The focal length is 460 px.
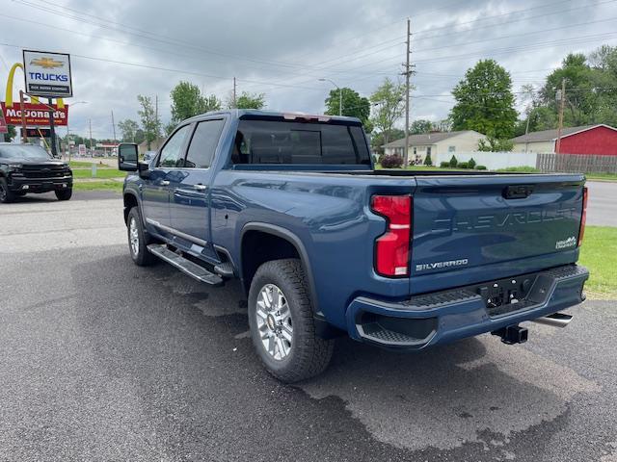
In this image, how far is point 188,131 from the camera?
5121mm

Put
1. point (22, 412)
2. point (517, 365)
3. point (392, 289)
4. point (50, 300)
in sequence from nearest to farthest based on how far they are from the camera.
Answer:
point (392, 289) < point (22, 412) < point (517, 365) < point (50, 300)

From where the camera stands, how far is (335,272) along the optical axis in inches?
106

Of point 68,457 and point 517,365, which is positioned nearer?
point 68,457

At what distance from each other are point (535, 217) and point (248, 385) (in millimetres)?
2277

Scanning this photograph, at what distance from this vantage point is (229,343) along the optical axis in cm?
404

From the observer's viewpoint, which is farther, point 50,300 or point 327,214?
point 50,300

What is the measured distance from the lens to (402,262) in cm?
245

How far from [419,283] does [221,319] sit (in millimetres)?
2669

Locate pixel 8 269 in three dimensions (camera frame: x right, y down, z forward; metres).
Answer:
(-4.26, 0.55, 6.50)

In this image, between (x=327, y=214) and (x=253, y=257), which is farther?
(x=253, y=257)

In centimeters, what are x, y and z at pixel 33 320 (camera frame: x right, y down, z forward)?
(-273, 88, 454)

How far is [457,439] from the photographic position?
268 cm

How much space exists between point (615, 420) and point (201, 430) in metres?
2.57

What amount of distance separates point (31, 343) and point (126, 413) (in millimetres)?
1652

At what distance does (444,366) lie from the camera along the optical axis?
142 inches

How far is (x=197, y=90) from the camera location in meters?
73.9

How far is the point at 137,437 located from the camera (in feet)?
8.75

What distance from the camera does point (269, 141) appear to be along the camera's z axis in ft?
14.6

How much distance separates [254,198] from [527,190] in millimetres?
1874

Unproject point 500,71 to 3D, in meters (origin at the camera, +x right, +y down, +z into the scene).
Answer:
(28.18, -23.38, 67.19)

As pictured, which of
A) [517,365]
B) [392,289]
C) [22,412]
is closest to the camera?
[392,289]

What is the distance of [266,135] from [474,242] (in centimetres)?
243
